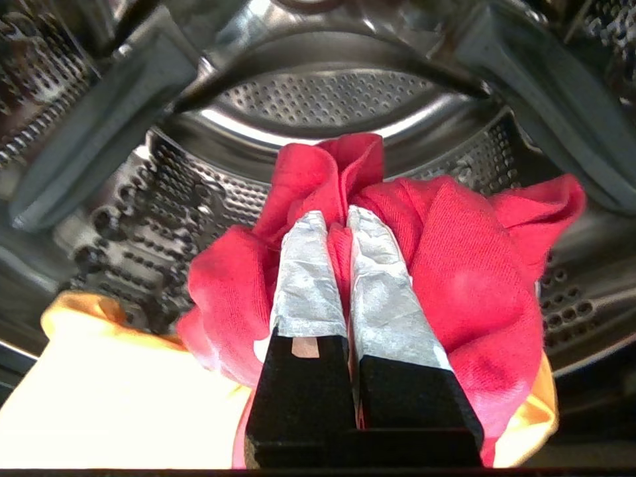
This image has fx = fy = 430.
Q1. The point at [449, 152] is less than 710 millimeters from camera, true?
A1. yes

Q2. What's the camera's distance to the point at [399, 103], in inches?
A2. 22.1

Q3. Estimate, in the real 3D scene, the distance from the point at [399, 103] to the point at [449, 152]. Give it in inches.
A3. 3.7

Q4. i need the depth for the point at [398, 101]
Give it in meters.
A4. 0.561

